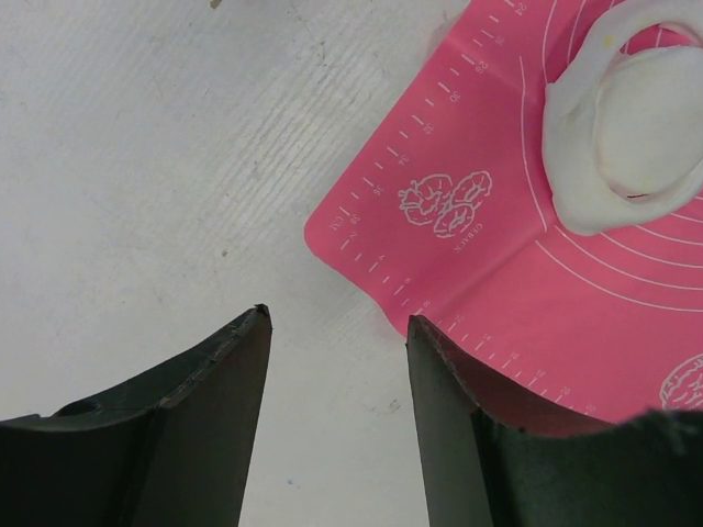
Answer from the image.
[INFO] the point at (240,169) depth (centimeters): 23.9
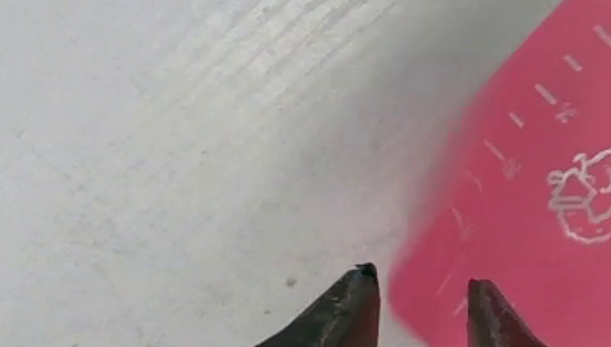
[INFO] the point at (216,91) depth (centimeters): 18.5
